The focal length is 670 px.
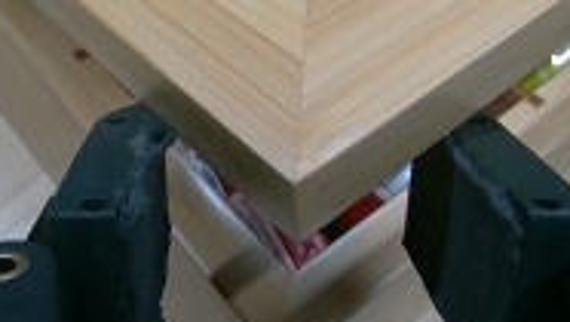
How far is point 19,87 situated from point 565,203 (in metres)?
0.139

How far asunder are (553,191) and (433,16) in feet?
0.095

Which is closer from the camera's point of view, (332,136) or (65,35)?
(332,136)

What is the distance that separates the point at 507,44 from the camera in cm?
9.1

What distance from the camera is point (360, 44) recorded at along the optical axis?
0.089 metres

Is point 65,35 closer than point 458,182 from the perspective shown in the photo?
No

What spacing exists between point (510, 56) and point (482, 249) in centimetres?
2.8

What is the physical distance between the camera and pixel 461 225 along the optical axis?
0.291 feet

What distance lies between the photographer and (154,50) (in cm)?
9.0

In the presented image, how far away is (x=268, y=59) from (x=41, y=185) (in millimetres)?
144

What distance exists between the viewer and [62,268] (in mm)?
76

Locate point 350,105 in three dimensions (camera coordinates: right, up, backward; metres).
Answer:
(0.008, 0.007, -0.082)

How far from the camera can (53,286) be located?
0.070 metres

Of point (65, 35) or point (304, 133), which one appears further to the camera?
point (65, 35)

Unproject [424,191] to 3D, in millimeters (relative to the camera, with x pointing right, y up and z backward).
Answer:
(20, -5, -99)

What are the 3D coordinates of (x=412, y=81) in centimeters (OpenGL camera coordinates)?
(1.6, 1.0, -8.5)

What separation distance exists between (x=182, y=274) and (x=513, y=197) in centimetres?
7.3

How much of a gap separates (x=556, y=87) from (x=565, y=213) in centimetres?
8.0

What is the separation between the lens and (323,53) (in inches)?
3.47

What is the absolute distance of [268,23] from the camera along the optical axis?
93 millimetres

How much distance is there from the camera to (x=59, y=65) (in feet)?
0.439
